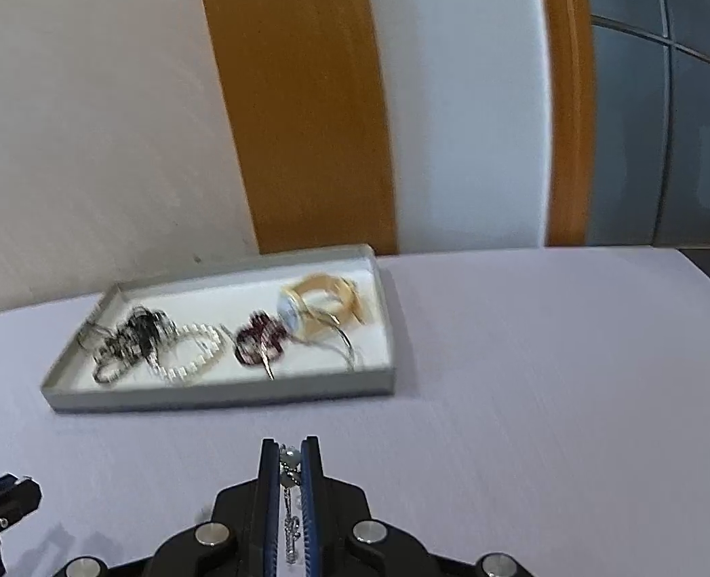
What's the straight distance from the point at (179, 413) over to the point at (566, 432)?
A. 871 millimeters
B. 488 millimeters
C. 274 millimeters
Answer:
C. 274 millimeters
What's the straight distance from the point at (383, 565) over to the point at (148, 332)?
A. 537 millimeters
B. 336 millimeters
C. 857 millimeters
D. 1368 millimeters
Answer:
B. 336 millimeters
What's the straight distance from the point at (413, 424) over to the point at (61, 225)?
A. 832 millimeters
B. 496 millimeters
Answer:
B. 496 millimeters
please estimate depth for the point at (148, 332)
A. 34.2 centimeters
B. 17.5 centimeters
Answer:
A. 34.2 centimeters
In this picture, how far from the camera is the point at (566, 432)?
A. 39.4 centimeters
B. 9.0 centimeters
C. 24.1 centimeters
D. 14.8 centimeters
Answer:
C. 24.1 centimeters
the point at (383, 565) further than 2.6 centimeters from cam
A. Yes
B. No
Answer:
A. Yes
